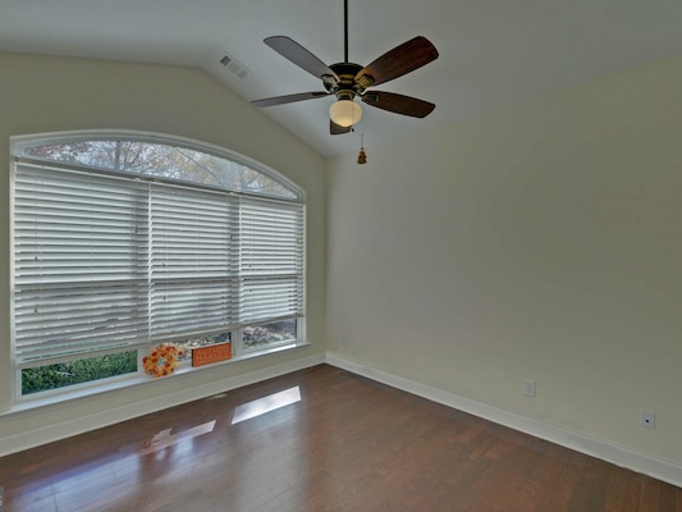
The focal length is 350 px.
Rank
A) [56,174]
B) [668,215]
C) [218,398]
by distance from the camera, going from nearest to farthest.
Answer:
1. [668,215]
2. [56,174]
3. [218,398]

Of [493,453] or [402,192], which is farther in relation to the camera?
[402,192]

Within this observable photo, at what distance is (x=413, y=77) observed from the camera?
9.25ft

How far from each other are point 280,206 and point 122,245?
5.62ft

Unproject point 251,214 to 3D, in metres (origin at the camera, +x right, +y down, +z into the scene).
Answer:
(-0.99, -0.46, 3.90)

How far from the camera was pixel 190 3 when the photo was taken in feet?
7.61

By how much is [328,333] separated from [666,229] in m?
3.43

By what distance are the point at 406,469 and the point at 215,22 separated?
3415 mm

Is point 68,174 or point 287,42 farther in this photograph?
point 68,174

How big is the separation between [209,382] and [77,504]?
155cm

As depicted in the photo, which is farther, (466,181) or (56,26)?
(466,181)

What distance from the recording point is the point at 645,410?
2357 millimetres

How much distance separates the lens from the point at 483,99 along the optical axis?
2932 mm

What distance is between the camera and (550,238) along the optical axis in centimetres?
274

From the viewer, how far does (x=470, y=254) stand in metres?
3.21

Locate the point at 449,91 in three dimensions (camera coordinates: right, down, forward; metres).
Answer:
(0.89, -1.35, 2.93)

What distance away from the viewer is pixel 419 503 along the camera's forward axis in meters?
2.05

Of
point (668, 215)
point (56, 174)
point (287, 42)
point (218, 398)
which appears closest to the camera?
point (287, 42)

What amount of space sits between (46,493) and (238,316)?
1.99 metres

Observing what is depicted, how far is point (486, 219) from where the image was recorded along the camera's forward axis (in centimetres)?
310

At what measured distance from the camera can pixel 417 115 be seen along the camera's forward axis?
2.28 metres

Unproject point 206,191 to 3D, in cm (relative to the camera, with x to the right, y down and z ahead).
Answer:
(-134, -64, 351)

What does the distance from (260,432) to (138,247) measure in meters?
1.89
